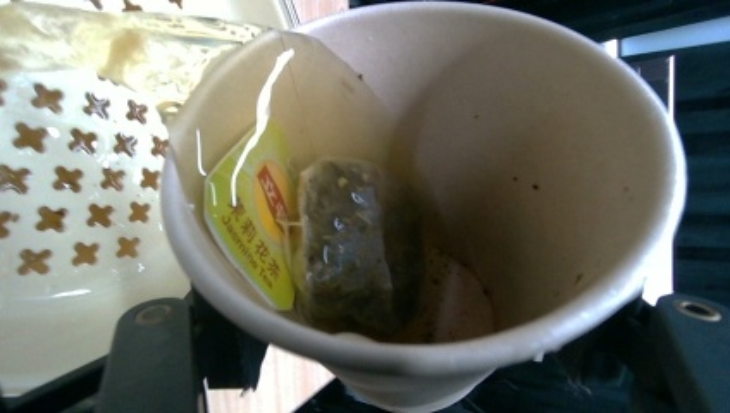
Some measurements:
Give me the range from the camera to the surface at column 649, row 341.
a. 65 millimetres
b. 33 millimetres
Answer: a
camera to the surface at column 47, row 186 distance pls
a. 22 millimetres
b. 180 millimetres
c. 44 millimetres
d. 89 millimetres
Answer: b
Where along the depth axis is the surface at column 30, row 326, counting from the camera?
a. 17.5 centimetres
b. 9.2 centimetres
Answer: a
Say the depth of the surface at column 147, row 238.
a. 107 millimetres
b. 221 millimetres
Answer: b
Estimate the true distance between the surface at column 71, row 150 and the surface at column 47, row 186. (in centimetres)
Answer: 2.1 centimetres.
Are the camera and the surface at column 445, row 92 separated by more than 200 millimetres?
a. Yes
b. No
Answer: b
